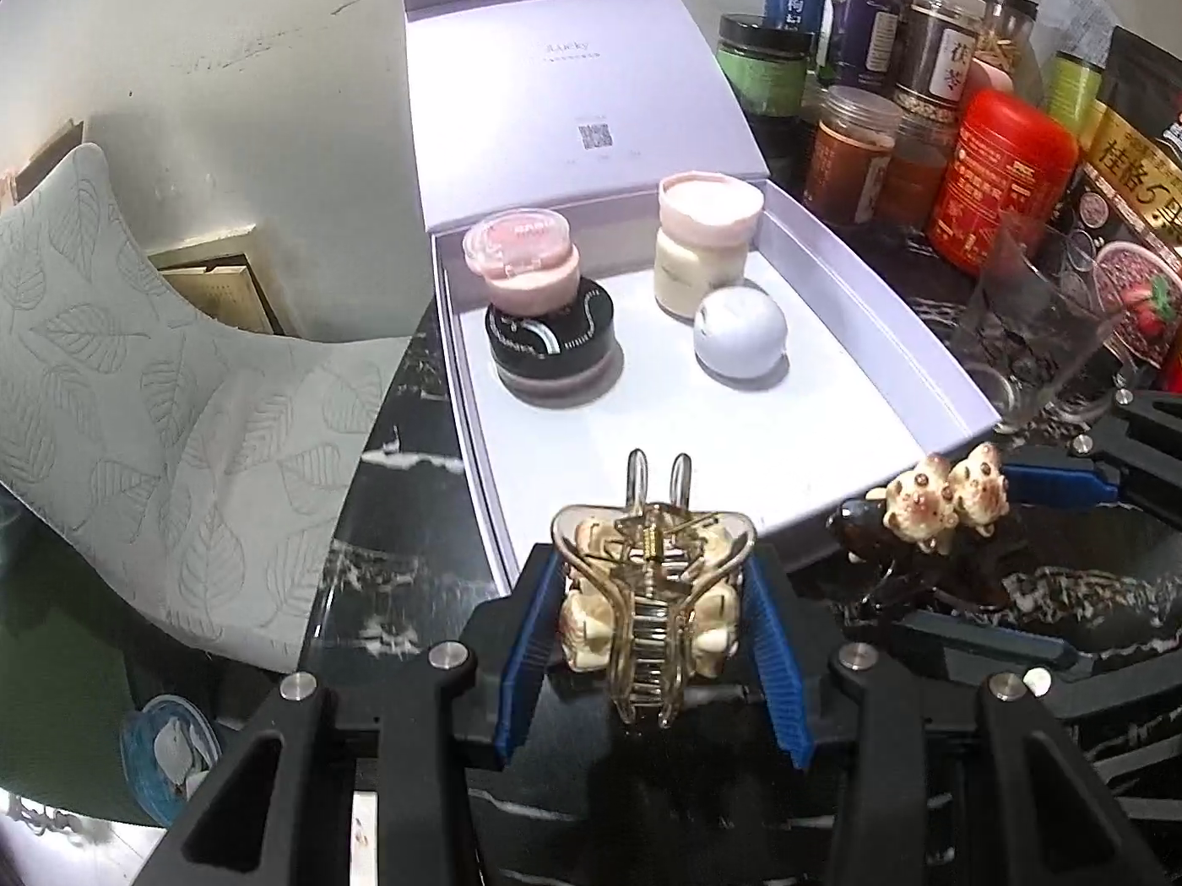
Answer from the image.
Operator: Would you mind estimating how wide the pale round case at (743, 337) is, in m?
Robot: 0.049m
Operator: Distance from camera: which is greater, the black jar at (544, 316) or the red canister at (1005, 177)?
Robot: The red canister
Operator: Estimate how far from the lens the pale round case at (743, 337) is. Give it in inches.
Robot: 10.2in
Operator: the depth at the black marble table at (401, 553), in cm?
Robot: 21.2cm
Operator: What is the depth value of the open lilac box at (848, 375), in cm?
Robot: 28.8cm
